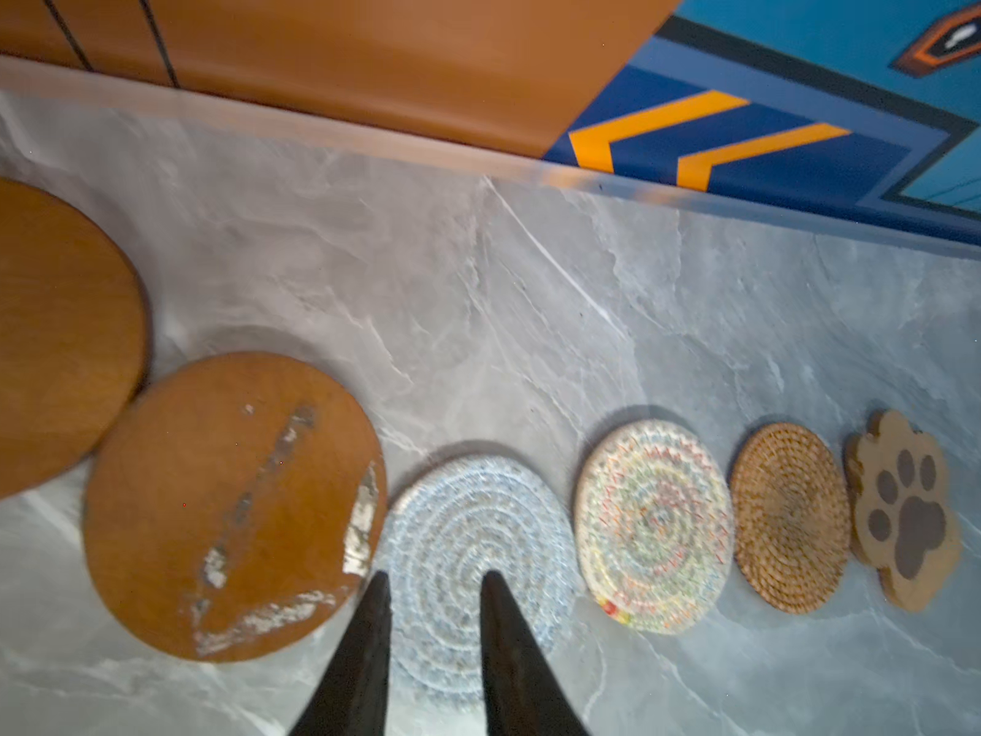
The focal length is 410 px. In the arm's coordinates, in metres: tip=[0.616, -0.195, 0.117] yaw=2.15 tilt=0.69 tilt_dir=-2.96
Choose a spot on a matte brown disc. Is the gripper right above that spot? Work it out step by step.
Matte brown disc: pixel (8, 323)
Going straight down, the gripper lands at: (371, 523)
Offset right in the image ≈ -0.131 m
Offset up in the image ≈ 0.072 m
Image right, in the arm's axes = (cos(yaw), sin(yaw)) = (cos(2.15), sin(2.15)) = (-0.547, 0.837)
Image up, in the arm's axes = (-sin(yaw), cos(yaw)) = (-0.837, -0.547)
Move = offset right × image right + offset up × image up = -0.131 × (-0.547, 0.837) + 0.072 × (-0.837, -0.547) = (0.011, -0.149) m
Goal = tip + move = (0.616, -0.195) + (0.011, -0.149) = (0.627, -0.344) m
Length of the move = √(0.011² + (-0.149)²) = 0.149 m
Lined up (within 0.02 m)? 0.149 ≥ 0.02, so no
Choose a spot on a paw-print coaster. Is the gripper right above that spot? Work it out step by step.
Paw-print coaster: pixel (903, 517)
Going straight down, the gripper lands at: (371, 523)
Offset right in the image ≈ 0.374 m
Offset up in the image ≈ -0.020 m
Image right, in the arm's axes = (cos(yaw), sin(yaw)) = (cos(2.15), sin(2.15)) = (-0.547, 0.837)
Image up, in the arm's axes = (-sin(yaw), cos(yaw)) = (-0.837, -0.547)
Move = offset right × image right + offset up × image up = 0.374 × (-0.547, 0.837) + (-0.020) × (-0.837, -0.547) = (-0.188, 0.324) m
Goal = tip + move = (0.616, -0.195) + (-0.188, 0.324) = (0.428, 0.129) m
Length of the move = √((-0.188)² + 0.324²) = 0.375 m
Lined up (within 0.02 m)? 0.375 ≥ 0.02, so no
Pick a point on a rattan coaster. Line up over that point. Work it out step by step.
Rattan coaster: pixel (785, 481)
Going straight down, the gripper lands at: (371, 523)
Offset right in the image ≈ 0.262 m
Offset up in the image ≈ 0.006 m
Image right, in the arm's axes = (cos(yaw), sin(yaw)) = (cos(2.15), sin(2.15)) = (-0.547, 0.837)
Image up, in the arm's axes = (-sin(yaw), cos(yaw)) = (-0.837, -0.547)
Move = offset right × image right + offset up × image up = 0.262 × (-0.547, 0.837) + 0.006 × (-0.837, -0.547) = (-0.148, 0.216) m
Goal = tip + move = (0.616, -0.195) + (-0.148, 0.216) = (0.468, 0.021) m
Length of the move = √((-0.148)² + 0.216²) = 0.262 m
Lined up before moving (within 0.02 m)? 0.262 ≥ 0.02, so no
